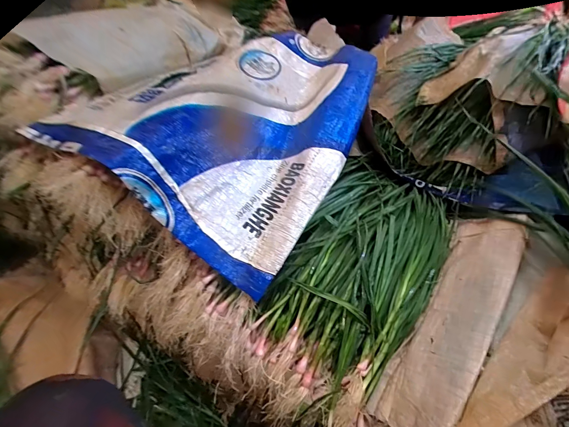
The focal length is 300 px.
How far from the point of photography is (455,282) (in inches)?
19.79

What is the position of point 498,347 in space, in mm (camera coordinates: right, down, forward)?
(278, 175, 389)

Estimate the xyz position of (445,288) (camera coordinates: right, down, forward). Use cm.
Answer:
(27.2, 12.7, 50.7)

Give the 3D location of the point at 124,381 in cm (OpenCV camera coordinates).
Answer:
(-33.8, 35.6, 63.5)

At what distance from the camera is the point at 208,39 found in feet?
2.459

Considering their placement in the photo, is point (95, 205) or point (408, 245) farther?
point (408, 245)

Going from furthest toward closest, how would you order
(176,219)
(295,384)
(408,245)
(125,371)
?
(125,371)
(408,245)
(176,219)
(295,384)

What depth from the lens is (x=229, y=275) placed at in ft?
1.567

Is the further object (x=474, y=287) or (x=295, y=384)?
(x=474, y=287)

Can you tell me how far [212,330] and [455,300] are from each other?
0.391 meters

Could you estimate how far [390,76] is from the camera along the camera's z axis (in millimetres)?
773

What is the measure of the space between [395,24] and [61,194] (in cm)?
148.0

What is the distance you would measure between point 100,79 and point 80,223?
0.273 meters

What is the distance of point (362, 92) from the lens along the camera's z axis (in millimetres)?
603

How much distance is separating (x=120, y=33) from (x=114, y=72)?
0.104 m

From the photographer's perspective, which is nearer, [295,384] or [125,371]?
[295,384]

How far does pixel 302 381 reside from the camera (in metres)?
0.427

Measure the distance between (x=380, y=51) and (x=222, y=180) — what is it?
649 mm

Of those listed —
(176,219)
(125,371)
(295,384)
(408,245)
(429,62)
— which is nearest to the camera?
(295,384)

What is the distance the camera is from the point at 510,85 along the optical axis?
1.945 ft

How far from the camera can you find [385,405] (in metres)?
0.427

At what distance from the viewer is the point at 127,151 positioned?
426mm

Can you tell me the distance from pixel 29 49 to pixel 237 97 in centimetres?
39.4
